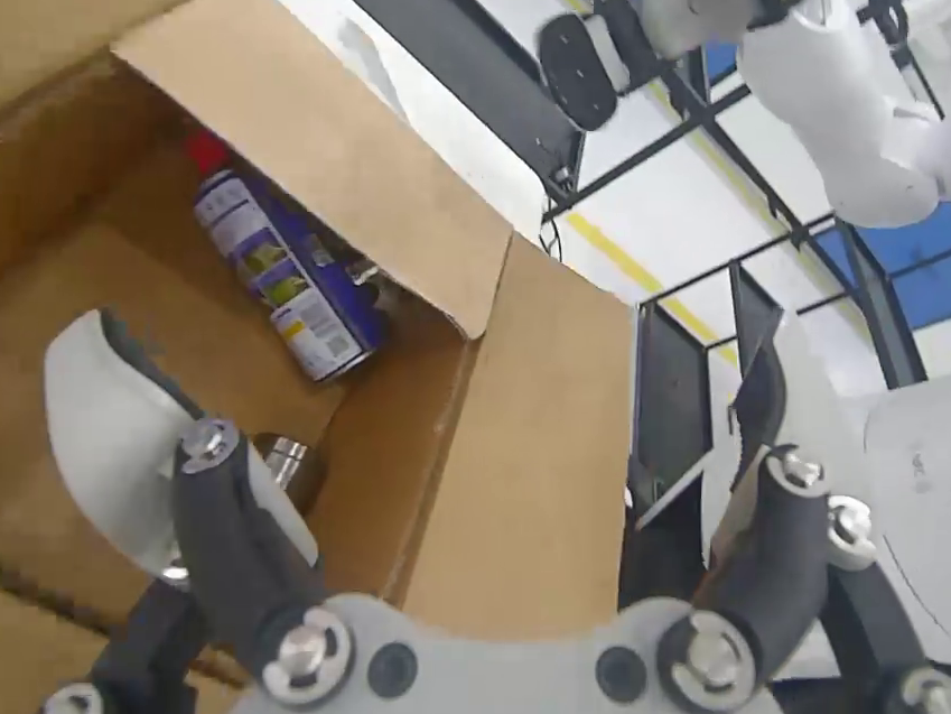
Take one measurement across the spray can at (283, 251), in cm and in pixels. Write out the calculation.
True span ≈ 19.8 cm
Edge pixels: (198, 131), (361, 361)
Span in the image = sqrt((361 - 198)^2 + (361 - 131)^2) = 282 px
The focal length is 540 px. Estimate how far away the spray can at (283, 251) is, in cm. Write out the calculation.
Depth = focal length * true span / span in the image = 540 * 19.8 / 282 = 37.9 cm
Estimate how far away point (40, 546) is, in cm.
25.8
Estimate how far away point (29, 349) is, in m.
0.29
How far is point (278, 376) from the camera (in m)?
0.39
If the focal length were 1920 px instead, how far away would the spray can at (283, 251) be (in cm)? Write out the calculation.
Depth = focal length * true span / span in the image = 1920 * 19.8 / 282 = 134.8 cm
